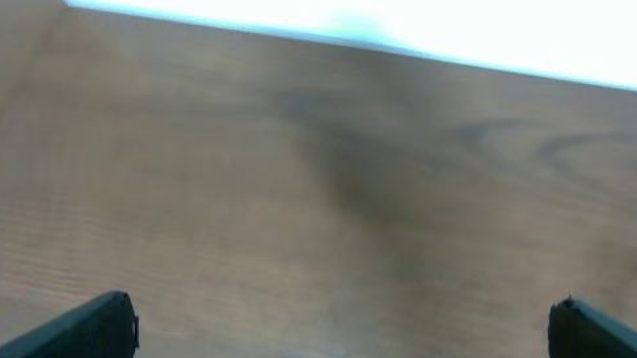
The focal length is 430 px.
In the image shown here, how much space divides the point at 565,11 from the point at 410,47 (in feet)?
0.54

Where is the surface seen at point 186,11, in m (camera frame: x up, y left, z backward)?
(0.208, 0.162, -0.530)

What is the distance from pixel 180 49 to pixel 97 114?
0.12 m

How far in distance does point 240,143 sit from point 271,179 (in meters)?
0.06

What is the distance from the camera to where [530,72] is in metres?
0.48

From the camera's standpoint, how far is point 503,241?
408 mm

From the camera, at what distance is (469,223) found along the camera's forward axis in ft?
1.37

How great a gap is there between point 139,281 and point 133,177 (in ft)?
0.36

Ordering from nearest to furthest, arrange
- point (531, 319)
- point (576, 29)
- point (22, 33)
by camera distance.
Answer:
1. point (531, 319)
2. point (576, 29)
3. point (22, 33)

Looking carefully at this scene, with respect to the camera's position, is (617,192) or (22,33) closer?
(617,192)

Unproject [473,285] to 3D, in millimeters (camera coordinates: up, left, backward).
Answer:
(-100, -147, -396)

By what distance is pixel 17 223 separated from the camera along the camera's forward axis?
45.2 centimetres

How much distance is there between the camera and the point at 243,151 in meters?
0.47

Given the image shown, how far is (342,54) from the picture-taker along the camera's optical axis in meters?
0.51

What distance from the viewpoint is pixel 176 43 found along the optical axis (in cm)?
52.8

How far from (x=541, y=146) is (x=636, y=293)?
0.17 meters

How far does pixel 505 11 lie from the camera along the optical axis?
0.41m

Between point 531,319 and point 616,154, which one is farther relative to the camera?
point 616,154

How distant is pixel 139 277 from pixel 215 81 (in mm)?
229

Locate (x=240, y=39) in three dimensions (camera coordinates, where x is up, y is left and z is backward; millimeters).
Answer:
(171, 95, -524)

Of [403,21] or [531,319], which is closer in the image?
[531,319]

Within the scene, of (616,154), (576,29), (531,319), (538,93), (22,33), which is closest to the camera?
(531,319)

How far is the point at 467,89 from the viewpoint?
0.48 metres
